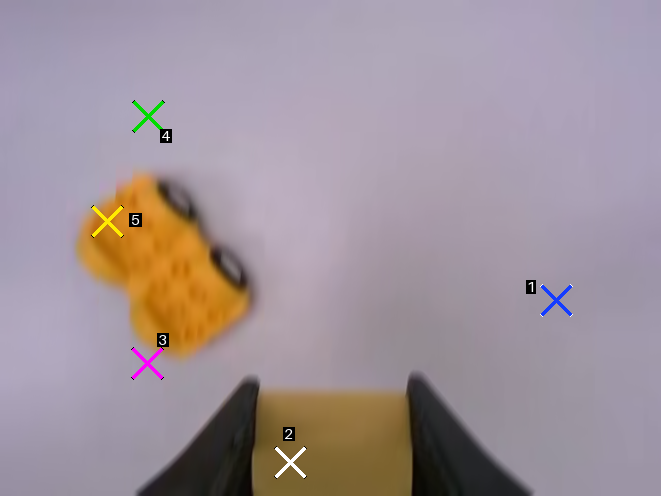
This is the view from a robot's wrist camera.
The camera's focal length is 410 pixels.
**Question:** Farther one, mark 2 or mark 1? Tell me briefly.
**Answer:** Mark 1 is deeper.

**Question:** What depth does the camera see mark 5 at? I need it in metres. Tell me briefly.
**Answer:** 0.218 meters.

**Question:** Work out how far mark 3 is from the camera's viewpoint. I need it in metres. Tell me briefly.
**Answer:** The camera is 0.240 meters from mark 3.

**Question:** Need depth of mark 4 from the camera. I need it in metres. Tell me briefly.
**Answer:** 0.238 meters.

